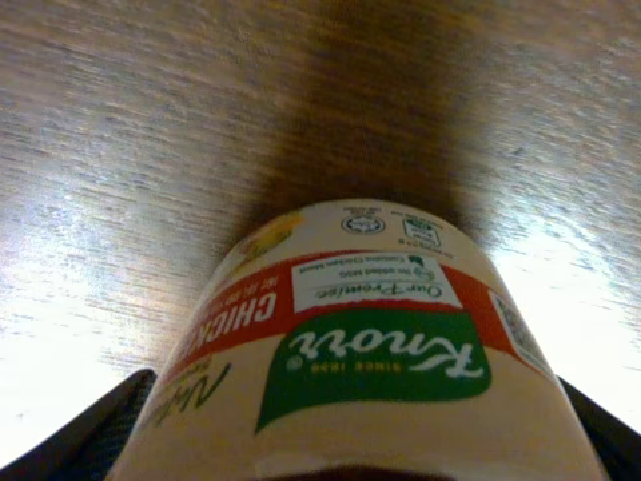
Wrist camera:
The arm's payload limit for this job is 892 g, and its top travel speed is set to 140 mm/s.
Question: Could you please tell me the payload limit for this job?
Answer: 892 g

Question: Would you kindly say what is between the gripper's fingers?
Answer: A Knorr chicken seasoning package

Question: Would the spot located at x=362, y=374 be more than 10 cm from the camera in this shot?
Answer: No

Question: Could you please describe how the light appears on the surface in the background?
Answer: Bright, with strong glare patches

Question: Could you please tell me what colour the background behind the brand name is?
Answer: The background behind the brand name is green.

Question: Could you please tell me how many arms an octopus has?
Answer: An octopus has eight arms.

